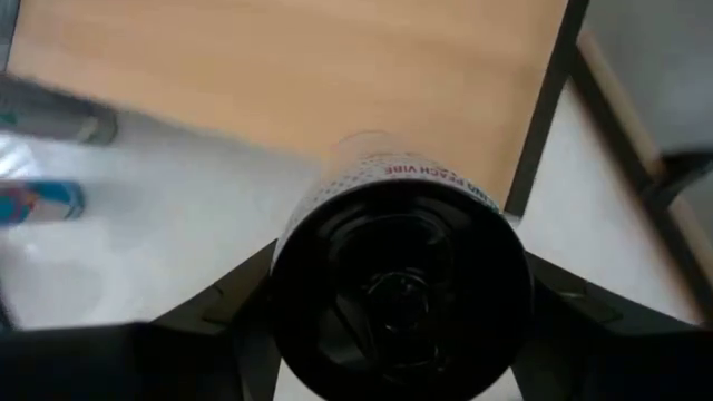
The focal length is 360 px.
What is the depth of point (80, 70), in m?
0.282
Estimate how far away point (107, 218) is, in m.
0.445
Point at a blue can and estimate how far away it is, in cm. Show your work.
Location: (38, 201)
Opposite edges: (42, 181), (42, 222)
Size in pixels = 222 - 181 = 41 px
Actual size ≈ 4.6 cm
Depth = focal length × actual size / size in pixels = 360 × 4.6 / 41 = 40.4 cm
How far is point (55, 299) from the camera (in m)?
0.457
